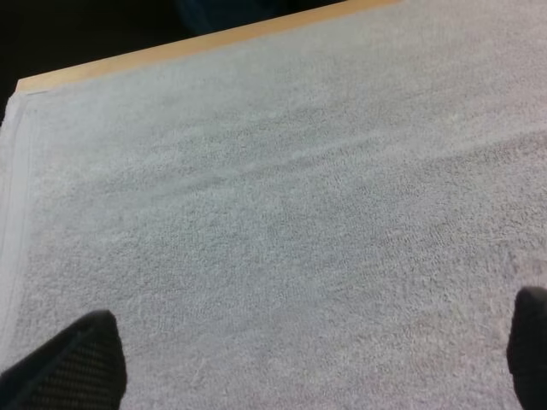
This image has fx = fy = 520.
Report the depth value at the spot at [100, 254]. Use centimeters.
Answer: 43.6 centimeters, roughly.
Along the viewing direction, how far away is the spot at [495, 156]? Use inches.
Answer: I'd estimate 17.0 inches.
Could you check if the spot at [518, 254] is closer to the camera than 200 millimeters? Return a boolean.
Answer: false
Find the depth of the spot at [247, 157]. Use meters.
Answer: Roughly 0.489 meters.
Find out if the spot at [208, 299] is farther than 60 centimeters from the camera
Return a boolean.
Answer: false
